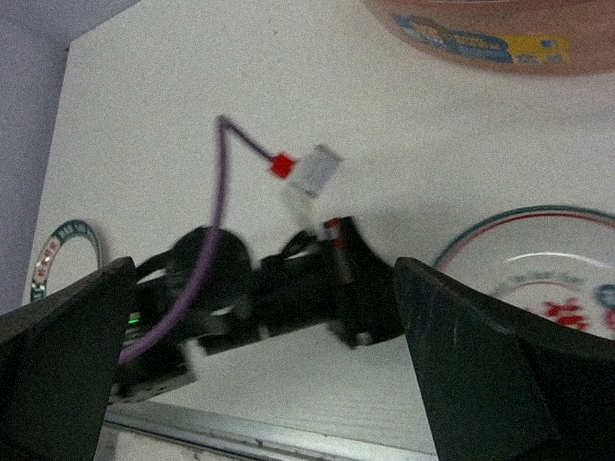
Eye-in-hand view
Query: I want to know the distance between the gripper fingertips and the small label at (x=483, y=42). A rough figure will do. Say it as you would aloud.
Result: thirty centimetres
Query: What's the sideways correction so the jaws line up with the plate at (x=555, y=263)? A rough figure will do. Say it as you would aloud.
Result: right: twenty-three centimetres
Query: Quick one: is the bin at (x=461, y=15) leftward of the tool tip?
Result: no
